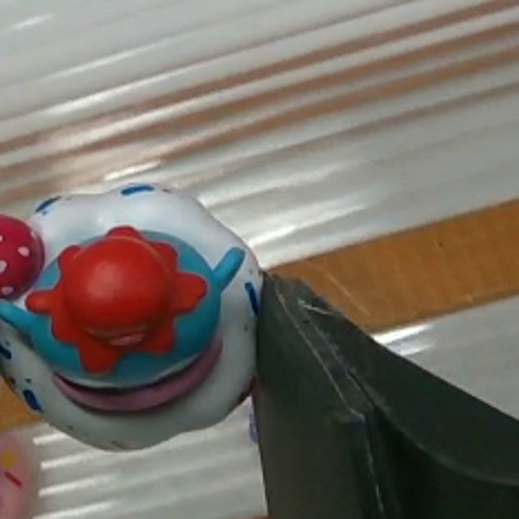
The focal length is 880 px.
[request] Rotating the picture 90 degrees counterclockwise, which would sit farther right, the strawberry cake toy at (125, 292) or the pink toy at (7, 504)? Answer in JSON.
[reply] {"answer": "the pink toy"}
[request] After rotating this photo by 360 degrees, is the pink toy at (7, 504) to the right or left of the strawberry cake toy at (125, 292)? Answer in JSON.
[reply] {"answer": "left"}
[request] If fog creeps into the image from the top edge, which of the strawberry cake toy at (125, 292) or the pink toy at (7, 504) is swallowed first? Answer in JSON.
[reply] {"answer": "the strawberry cake toy"}
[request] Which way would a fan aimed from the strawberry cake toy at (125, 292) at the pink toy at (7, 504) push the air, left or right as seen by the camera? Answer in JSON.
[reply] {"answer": "left"}
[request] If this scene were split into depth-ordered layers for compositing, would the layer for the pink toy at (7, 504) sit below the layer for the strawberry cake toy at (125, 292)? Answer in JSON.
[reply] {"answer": "yes"}
